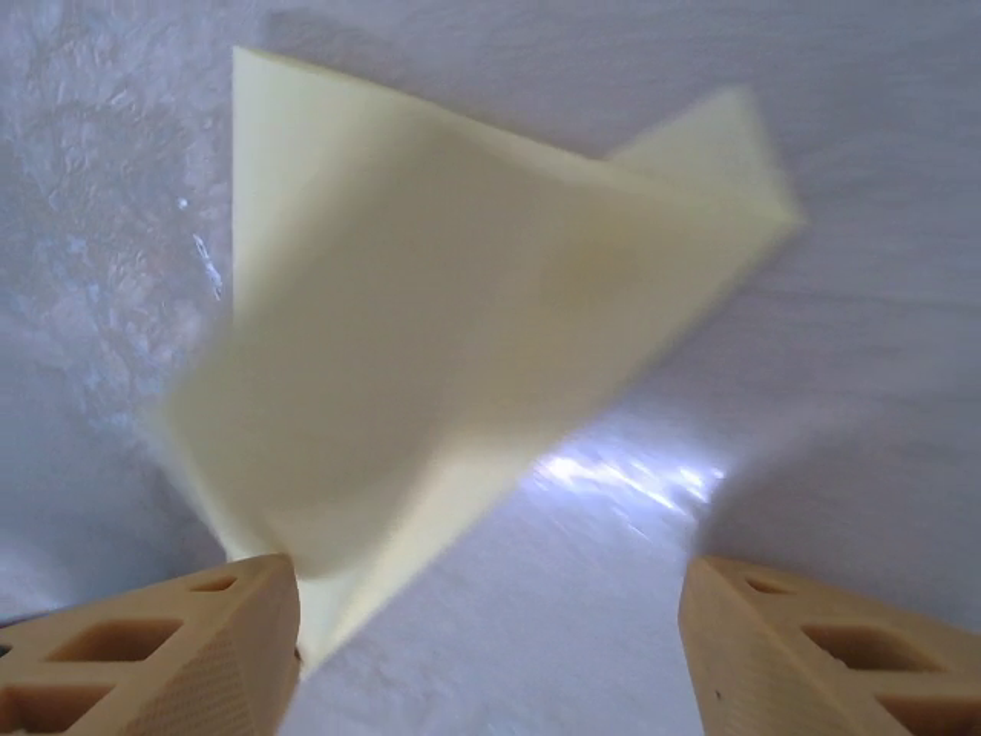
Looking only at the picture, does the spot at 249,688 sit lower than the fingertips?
Yep

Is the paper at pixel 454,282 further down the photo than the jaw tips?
Nope

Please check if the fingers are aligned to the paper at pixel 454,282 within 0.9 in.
Nope

